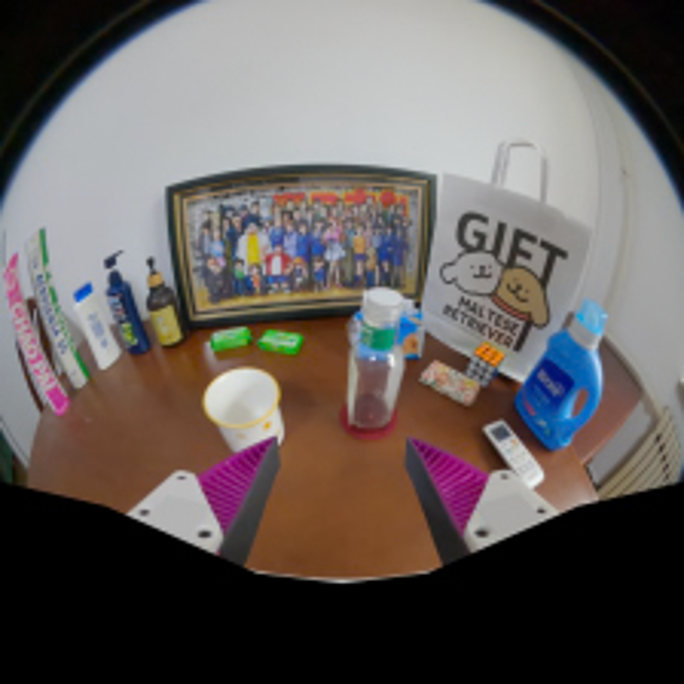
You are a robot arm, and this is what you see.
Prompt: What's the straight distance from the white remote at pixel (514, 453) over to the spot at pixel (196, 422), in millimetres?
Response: The vector from the white remote at pixel (514, 453) to the spot at pixel (196, 422) has a length of 489 millimeters.

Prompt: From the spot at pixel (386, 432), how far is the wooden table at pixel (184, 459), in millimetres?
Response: The 3D distance between the spot at pixel (386, 432) and the wooden table at pixel (184, 459) comes to 301 millimeters.

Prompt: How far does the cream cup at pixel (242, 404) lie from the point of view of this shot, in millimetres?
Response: The camera depth at the cream cup at pixel (242, 404) is 354 millimeters.

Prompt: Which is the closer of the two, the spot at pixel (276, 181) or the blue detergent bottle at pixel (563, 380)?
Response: From the camera's viewpoint, the closer of the spot at pixel (276, 181) and the blue detergent bottle at pixel (563, 380) is the blue detergent bottle at pixel (563, 380).

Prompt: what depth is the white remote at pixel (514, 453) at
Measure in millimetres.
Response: The camera is separated from the white remote at pixel (514, 453) by 308 millimeters.

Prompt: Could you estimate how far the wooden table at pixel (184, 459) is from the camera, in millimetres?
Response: In camera coordinates, the wooden table at pixel (184, 459) has a depth of 304 millimeters.

